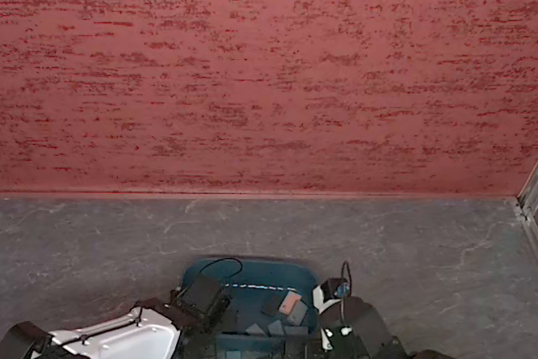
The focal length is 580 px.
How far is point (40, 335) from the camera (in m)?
0.548
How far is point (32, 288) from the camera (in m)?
1.088
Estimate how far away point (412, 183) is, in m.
1.232
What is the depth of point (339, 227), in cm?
119.3
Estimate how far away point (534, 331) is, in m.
1.037
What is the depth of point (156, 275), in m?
1.107
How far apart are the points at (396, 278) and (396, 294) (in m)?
0.035
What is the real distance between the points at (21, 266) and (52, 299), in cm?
10.3
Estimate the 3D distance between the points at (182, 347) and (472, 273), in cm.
66.2
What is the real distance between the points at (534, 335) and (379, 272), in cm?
28.8
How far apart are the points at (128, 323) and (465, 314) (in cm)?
68.3
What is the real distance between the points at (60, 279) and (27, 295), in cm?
6.5
